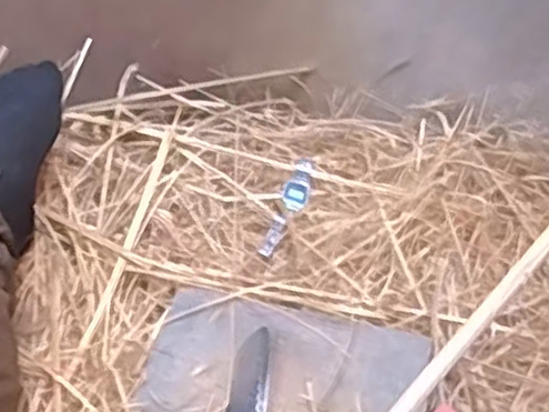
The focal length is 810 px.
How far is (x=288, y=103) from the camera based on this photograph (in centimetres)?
110.9

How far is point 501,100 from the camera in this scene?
102.1 cm

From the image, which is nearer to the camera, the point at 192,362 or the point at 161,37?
the point at 192,362

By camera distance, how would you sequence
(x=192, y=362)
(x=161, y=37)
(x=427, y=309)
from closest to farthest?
1. (x=192, y=362)
2. (x=427, y=309)
3. (x=161, y=37)

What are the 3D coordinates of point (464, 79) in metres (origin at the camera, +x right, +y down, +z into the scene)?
(0.239, -0.159, 1.038)

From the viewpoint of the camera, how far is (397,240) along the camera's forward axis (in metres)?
0.937

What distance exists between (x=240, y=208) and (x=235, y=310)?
0.172m

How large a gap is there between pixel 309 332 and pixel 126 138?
39.0 centimetres

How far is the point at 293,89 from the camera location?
110.8 centimetres

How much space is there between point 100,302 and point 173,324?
0.129 metres

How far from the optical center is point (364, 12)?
40.07 inches

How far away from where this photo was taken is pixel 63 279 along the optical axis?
37.05 inches

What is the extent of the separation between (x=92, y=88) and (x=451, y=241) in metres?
0.524

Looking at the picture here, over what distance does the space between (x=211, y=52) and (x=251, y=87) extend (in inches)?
2.80

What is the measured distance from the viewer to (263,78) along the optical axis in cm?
110.3

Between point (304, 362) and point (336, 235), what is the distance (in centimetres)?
20.2

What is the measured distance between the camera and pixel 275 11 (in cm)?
104.2

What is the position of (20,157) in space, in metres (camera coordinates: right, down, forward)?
(-0.299, -0.058, 0.938)

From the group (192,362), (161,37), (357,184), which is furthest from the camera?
(161,37)

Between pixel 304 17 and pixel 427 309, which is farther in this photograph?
pixel 304 17

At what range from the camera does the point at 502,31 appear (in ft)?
3.227

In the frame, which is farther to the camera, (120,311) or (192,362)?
(120,311)

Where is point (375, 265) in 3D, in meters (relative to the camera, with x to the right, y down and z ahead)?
(0.115, 0.068, 0.925)
